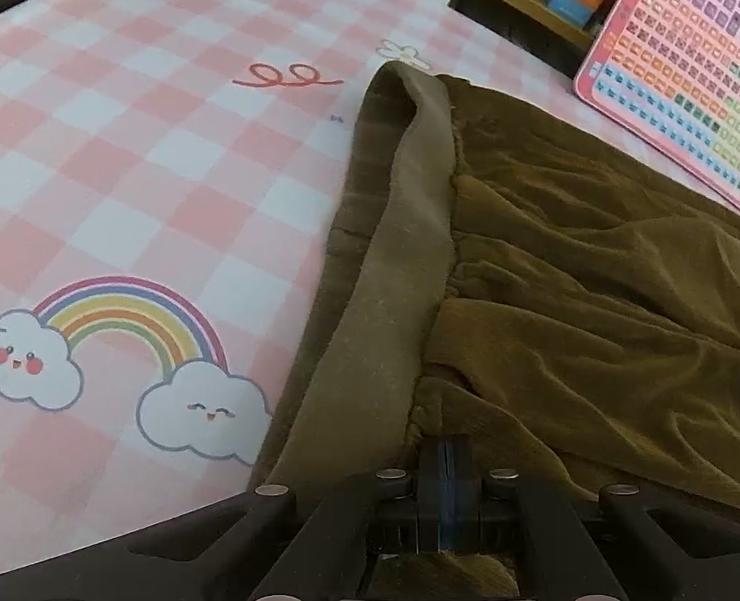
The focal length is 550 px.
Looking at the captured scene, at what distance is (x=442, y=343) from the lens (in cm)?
16.7

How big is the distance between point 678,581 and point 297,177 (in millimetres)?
204

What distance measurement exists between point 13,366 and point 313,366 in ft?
0.31

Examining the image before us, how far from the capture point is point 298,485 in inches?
4.82

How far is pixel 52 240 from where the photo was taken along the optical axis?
16.4 centimetres

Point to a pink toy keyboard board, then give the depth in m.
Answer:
(724,69), 0.393 m

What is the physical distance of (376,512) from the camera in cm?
9.6

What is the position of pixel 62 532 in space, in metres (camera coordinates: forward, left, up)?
(0.115, 0.081, -0.057)

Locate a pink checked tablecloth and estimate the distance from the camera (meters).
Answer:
(73, 142), 0.191 meters

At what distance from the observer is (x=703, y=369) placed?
21.7 cm

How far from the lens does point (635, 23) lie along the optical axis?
1.268 feet

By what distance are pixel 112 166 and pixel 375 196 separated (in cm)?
10.8

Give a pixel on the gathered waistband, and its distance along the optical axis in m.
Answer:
(409, 223), 0.197 m

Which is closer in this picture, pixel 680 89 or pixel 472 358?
pixel 472 358

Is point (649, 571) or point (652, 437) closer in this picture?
point (649, 571)

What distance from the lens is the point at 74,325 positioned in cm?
15.0

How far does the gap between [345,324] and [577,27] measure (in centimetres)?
43.0

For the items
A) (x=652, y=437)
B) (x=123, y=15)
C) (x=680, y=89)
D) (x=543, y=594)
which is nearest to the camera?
(x=543, y=594)

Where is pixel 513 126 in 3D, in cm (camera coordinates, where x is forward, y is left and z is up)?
(28.2, -7.7, 9.6)

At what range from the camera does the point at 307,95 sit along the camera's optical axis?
0.27 meters
